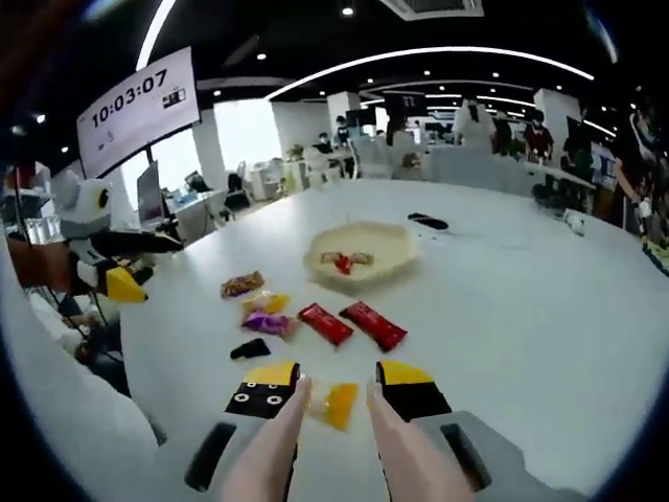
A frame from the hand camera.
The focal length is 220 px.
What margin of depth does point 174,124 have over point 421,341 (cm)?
27.8 centimetres.
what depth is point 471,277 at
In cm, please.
32.0 centimetres.
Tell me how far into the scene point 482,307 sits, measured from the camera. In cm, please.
25.9 centimetres.
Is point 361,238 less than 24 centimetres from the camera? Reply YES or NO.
NO.
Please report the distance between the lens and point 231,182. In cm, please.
233.4 centimetres.
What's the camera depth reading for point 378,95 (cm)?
552.4 centimetres.
